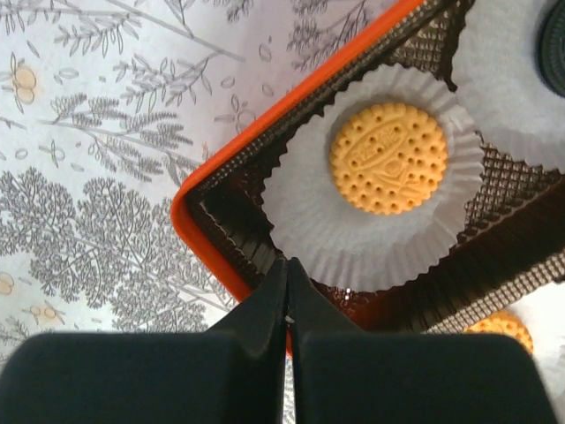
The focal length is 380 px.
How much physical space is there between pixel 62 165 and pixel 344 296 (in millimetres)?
155

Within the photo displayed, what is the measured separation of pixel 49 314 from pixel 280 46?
0.652 feet

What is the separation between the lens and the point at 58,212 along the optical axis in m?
0.202

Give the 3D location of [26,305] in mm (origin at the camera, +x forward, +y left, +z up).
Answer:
(225, 149, -55)

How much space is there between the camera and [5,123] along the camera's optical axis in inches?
7.46

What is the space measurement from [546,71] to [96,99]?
190mm

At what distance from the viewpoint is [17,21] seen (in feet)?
0.568

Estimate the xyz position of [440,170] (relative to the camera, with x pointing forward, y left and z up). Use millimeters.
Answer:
(151, -64, 17)

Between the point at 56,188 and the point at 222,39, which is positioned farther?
the point at 56,188

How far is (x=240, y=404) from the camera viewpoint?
39 millimetres

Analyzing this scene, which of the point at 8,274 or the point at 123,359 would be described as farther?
the point at 8,274

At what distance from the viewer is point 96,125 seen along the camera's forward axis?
7.25 inches

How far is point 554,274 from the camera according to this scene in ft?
0.439

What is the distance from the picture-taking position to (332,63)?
0.134m

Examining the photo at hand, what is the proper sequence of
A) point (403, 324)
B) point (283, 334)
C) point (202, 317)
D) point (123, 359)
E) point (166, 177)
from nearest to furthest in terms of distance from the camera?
1. point (123, 359)
2. point (283, 334)
3. point (403, 324)
4. point (166, 177)
5. point (202, 317)

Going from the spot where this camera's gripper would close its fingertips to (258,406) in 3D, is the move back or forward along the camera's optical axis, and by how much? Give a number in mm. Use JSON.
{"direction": "back", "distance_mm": 95}

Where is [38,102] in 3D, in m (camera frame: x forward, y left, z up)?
(0.184, 0.116, 0.052)

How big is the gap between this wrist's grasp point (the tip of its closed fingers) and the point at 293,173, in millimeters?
39

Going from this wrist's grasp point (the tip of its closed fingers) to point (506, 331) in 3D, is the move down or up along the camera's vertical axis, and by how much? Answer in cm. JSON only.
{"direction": "down", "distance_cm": 3.5}

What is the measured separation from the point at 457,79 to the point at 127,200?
0.528ft

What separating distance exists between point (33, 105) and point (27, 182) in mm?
40

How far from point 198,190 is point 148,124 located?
0.047 meters

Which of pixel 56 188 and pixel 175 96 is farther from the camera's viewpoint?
pixel 56 188

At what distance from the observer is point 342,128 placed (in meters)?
0.153

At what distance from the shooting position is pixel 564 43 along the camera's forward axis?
132 mm

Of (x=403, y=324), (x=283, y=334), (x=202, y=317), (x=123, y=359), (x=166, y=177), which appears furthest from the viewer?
(x=202, y=317)

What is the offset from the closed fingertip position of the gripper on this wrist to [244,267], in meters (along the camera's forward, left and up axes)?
(0.021, 0.020, -0.004)
